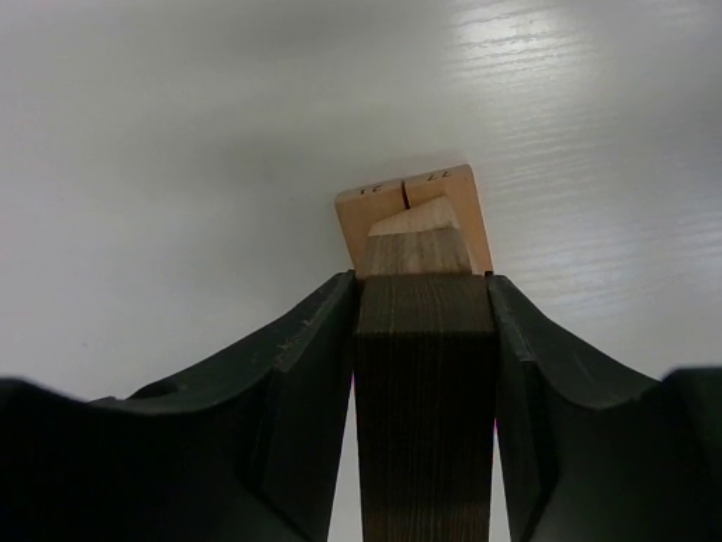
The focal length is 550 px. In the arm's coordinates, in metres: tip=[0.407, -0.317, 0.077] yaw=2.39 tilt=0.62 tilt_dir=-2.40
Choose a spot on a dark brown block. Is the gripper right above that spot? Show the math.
Dark brown block: at (427, 337)
Spot straight below the gripper: (418, 283)
Error right in the picture ≈ 0.001 m
Error up in the picture ≈ 0.005 m (measured in the arm's xy plane; from this camera angle, the point appears below the landing spot)
Picture right, in the arm's axes = (cos(yaw), sin(yaw)) = (cos(2.39), sin(2.39)) = (-0.731, 0.683)
Picture up, in the arm's axes = (-sin(yaw), cos(yaw)) = (-0.683, -0.731)
Move = error right × picture right + error up × picture up = 0.001 × (-0.731, 0.683) + 0.005 × (-0.683, -0.731) = (-0.004, -0.003) m
Target = tip + move = (0.407, -0.317) + (-0.004, -0.003) = (0.403, -0.320) m
Distance to move = √((-0.004)² + (-0.003)²) = 0.005 m
Lined up (within 0.02 m)? 0.005 < 0.02, so yes
